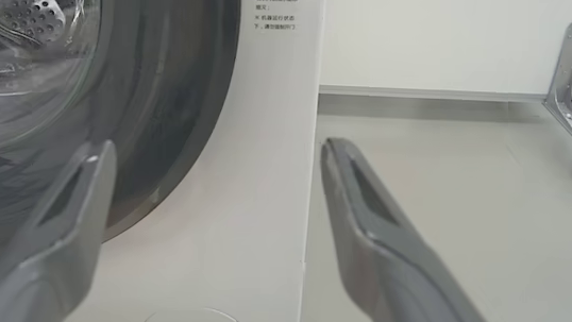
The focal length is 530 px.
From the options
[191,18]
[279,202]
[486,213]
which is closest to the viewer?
[191,18]

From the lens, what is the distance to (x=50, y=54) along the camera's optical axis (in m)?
0.414

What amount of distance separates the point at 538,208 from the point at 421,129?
0.974 ft

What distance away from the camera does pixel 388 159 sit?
3.366ft

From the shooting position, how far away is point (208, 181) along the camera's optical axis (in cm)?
45.7

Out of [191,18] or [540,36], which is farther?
[540,36]

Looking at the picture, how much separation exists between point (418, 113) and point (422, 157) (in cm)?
18.6

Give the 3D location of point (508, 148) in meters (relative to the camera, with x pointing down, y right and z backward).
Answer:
(-0.027, 0.442, -1.084)

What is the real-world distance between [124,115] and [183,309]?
0.805ft

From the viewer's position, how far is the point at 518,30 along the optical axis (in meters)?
1.028

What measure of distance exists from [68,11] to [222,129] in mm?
157

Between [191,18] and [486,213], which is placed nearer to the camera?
[191,18]

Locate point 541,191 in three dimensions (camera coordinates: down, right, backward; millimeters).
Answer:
(53, 447, -960)

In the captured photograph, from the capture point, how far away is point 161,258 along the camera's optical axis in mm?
504

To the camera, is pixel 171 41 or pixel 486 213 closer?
pixel 171 41

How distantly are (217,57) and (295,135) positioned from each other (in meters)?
0.105

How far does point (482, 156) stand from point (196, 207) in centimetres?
74.4

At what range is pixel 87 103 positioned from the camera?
0.400 m

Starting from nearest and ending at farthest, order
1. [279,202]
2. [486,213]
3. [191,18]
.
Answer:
[191,18] → [279,202] → [486,213]

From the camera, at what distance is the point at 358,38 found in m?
1.018

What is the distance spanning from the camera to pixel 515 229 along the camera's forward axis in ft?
2.864

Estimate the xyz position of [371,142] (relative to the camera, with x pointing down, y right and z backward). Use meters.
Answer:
(-0.038, 0.171, -1.077)

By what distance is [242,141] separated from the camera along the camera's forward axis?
1.437 feet
